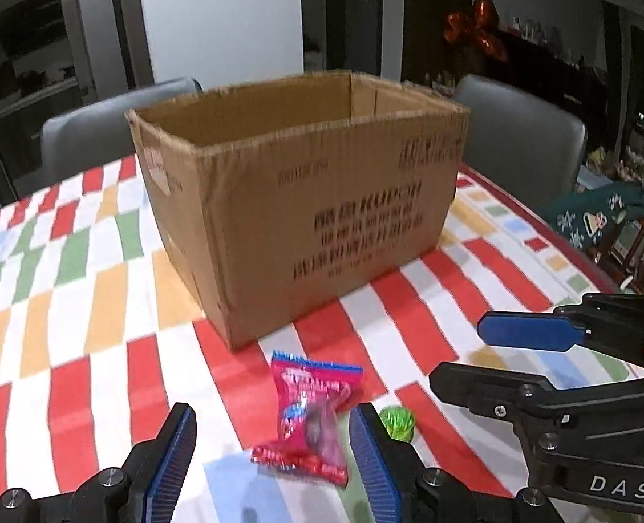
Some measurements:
### the depth at the surface at (266,337)? [inches] Round it. Number only.
10

### how far is it the surface at (8,190) to the surface at (98,108)
[inches] Round it. Number only.
38

### camera distance: the surface at (98,108) less than the surface at (483,276)? (yes/no)
No

